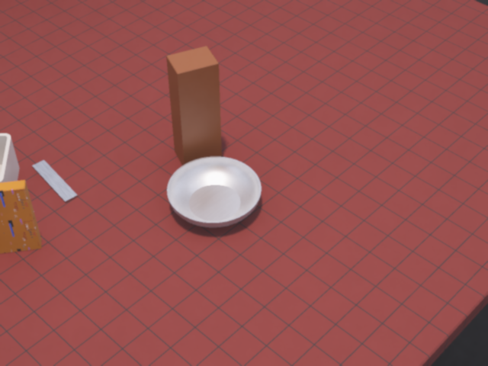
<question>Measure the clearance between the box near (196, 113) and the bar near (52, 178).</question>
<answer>143 millimetres</answer>
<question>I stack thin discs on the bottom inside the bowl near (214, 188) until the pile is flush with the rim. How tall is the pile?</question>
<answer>25 millimetres</answer>
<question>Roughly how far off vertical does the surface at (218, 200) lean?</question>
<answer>90°</answer>
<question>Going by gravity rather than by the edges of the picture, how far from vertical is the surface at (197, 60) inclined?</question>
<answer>90°</answer>
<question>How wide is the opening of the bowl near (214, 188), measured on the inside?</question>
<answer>112 millimetres</answer>
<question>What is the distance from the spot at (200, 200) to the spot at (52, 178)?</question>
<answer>198 millimetres</answer>
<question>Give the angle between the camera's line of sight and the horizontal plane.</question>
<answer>44°</answer>
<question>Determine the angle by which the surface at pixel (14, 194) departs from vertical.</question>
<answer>0°</answer>
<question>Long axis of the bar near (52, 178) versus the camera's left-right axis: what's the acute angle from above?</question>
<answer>51°</answer>
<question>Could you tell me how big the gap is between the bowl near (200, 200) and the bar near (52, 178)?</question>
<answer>121 millimetres</answer>
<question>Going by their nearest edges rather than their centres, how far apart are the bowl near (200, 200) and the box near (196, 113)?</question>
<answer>17 millimetres</answer>
